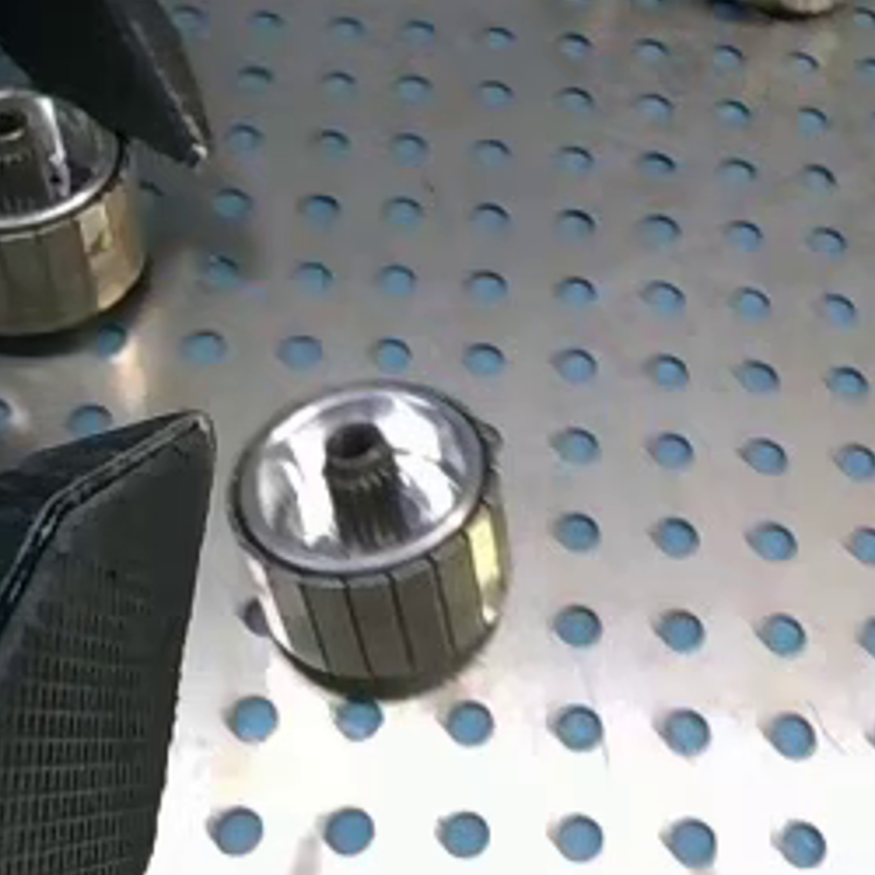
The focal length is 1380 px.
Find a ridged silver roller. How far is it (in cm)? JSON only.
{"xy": [372, 526], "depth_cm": 17.7}
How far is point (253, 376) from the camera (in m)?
0.217
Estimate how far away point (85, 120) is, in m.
0.212
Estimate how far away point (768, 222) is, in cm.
24.3
